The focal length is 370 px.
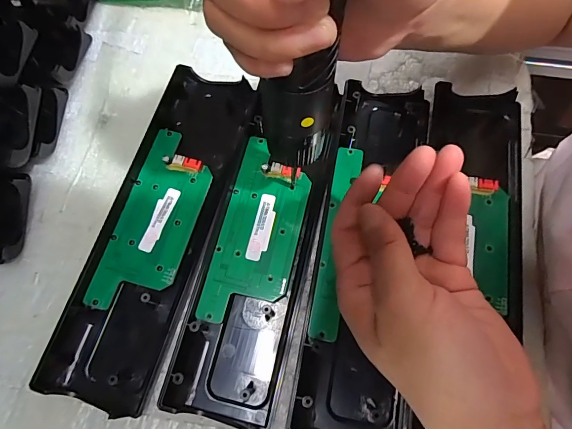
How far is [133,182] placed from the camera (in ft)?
0.91

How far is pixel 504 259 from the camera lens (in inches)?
9.62

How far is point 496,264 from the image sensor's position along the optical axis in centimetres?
24.4

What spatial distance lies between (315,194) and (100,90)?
208 mm

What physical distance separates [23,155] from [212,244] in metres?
0.15

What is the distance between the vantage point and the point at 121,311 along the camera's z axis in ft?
0.82

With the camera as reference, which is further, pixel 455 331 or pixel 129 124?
pixel 129 124

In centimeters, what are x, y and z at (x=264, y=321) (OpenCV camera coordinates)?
(-1.4, 7.1, 24.5)

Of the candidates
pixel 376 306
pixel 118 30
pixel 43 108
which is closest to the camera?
pixel 376 306

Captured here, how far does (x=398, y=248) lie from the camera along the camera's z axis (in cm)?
17.1

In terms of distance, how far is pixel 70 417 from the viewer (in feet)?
0.76

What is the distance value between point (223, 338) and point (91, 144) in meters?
0.19

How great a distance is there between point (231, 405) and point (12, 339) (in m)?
0.16

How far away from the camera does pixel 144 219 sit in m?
0.27

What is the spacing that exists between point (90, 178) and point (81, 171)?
0.035 feet

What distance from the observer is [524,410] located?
146mm

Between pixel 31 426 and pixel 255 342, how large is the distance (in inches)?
5.85

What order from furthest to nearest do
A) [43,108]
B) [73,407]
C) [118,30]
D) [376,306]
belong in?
1. [118,30]
2. [43,108]
3. [73,407]
4. [376,306]

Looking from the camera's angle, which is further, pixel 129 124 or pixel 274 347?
pixel 129 124

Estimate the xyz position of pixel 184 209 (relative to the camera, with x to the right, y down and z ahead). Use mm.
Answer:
(-74, -3, 268)

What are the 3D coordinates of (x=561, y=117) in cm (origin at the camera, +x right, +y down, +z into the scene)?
(68.4, -24.0, 91.4)

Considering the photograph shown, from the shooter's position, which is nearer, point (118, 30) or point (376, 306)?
point (376, 306)

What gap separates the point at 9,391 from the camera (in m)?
0.24
